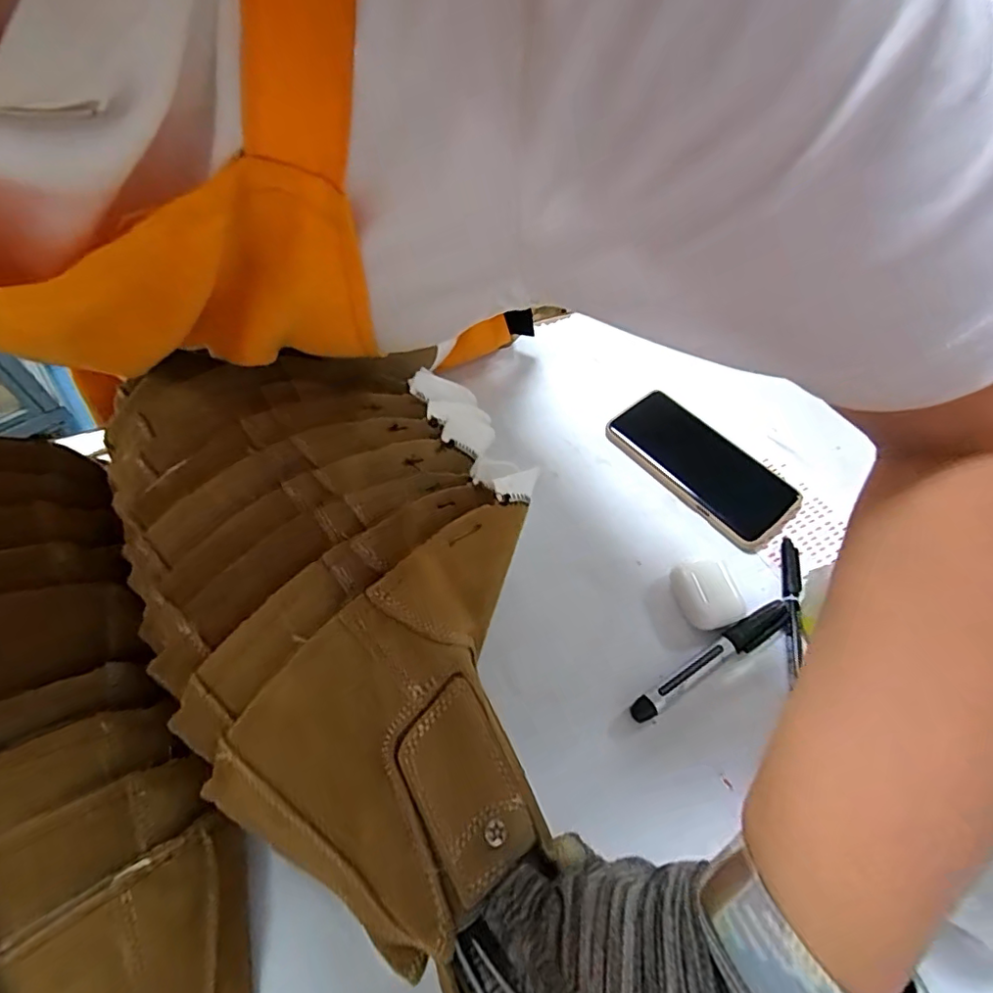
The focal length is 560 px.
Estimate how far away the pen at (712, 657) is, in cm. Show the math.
Edges: (629, 714), (789, 607)
True size across the view ~ 13.1 cm
Apparent size = sqrt((789 - 629)**2 + (714 - 607)**2) = 192 px
Distance from the camera = focal length * true size / apparent size = 560 * 13.1 / 192 = 38.2 cm
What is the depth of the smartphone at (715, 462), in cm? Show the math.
Edges: (628, 407), (780, 532)
True size across the view ~ 17.2 cm
Apparent size = sqrt((780 - 628)**2 + (532 - 407)**2) = 197 px
Distance from the camera = focal length * true size / apparent size = 560 * 17.2 / 197 = 48.9 cm
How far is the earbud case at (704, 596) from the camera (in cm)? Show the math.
Edges: (686, 562), (722, 630)
True size across the view ~ 5.7 cm
Apparent size = sqrt((722 - 686)**2 + (630 - 562)**2) = 77 px
Distance from the camera = focal length * true size / apparent size = 560 * 5.7 / 77 = 41.5 cm
